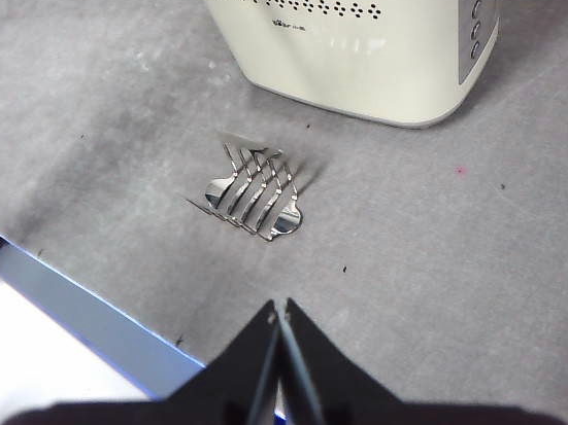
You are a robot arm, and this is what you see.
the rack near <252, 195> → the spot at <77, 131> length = 28 cm
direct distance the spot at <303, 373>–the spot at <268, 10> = 35 cm
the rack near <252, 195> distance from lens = 47 cm
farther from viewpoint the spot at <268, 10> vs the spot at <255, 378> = the spot at <268, 10>
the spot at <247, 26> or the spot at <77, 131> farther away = the spot at <77, 131>
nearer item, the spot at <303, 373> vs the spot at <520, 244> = the spot at <303, 373>
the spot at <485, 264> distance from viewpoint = 37 cm
